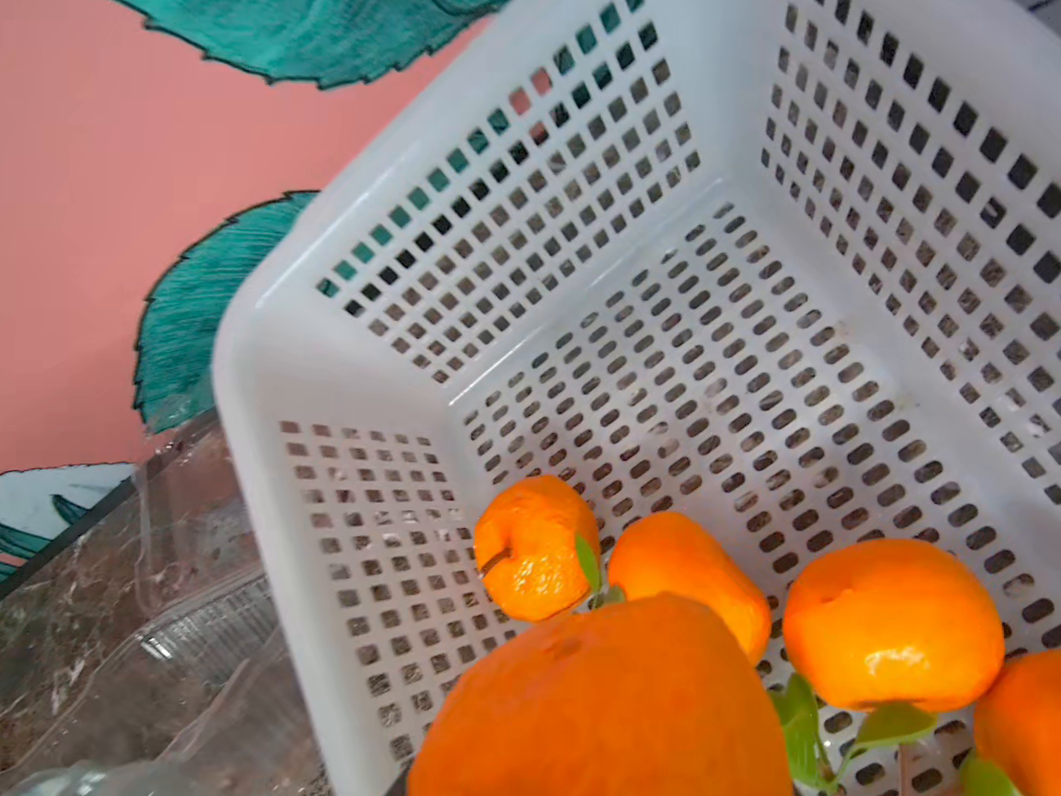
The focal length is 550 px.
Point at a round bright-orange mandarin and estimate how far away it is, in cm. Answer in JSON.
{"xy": [601, 774], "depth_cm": 6.3}
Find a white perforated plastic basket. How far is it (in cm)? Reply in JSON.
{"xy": [282, 366], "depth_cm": 22.9}
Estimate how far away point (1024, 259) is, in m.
0.15
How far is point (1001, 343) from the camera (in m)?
0.17
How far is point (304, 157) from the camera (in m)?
0.28
